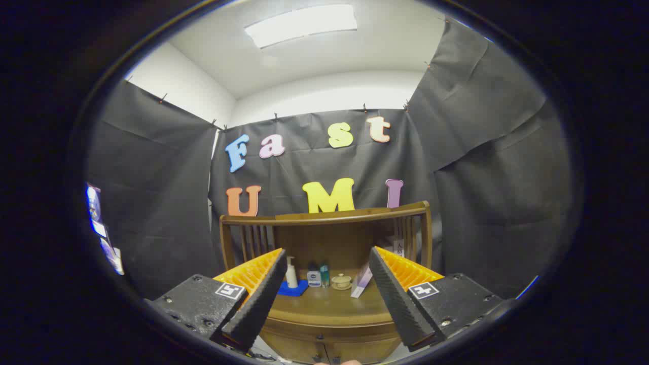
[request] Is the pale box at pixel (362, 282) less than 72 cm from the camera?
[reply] Yes.
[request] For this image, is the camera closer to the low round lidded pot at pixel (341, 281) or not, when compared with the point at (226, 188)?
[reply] Yes.
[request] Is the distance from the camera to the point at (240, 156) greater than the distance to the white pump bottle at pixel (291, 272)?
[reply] Yes.
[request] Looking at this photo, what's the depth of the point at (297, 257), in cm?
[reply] 66.4 cm.
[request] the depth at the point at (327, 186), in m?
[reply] 1.075 m.
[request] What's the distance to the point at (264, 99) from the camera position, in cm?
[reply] 190.9 cm.
